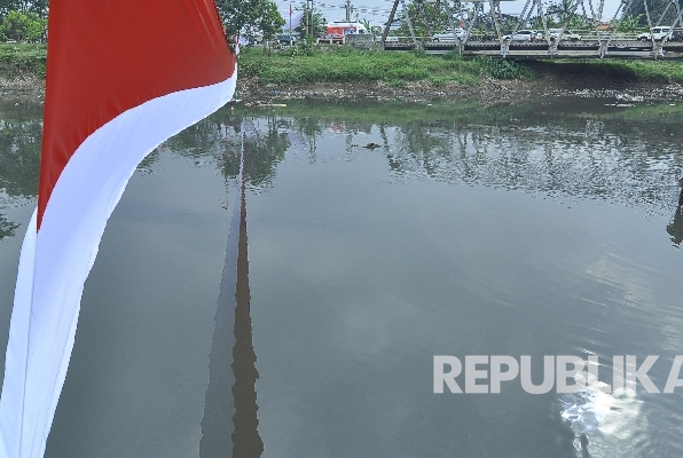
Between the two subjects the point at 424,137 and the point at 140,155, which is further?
the point at 424,137

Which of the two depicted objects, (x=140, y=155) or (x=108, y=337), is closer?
(x=140, y=155)

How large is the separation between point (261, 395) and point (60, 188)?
13.7ft

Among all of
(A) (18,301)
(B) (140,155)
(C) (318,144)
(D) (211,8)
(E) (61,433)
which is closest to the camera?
(A) (18,301)

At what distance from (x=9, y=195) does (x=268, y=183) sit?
5.17 m

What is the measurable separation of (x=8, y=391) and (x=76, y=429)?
400 cm

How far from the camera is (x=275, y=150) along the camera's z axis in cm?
1565

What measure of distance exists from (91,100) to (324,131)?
17.5 meters

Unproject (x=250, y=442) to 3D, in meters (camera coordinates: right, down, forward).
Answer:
(-0.78, 1.84, 4.71)

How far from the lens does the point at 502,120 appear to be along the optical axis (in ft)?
70.8

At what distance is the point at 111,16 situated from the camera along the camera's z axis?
5.29ft

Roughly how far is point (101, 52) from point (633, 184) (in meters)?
13.1

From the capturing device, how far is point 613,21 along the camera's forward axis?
26.8 meters

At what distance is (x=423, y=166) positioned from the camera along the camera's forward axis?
14015 mm

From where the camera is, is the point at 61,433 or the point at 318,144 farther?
the point at 318,144

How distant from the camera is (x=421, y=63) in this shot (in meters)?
30.6

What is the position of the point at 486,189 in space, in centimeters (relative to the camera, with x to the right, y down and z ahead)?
(329, -90, 1191)

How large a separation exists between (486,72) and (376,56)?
6.63 m

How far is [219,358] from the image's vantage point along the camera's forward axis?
5.81 m

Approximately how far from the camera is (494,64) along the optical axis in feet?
104

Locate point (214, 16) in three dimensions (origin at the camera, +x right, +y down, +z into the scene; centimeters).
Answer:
(-79, -133, 333)

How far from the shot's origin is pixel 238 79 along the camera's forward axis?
1055 inches

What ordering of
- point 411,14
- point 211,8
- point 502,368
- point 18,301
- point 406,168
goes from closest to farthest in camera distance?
point 18,301 → point 211,8 → point 502,368 → point 406,168 → point 411,14
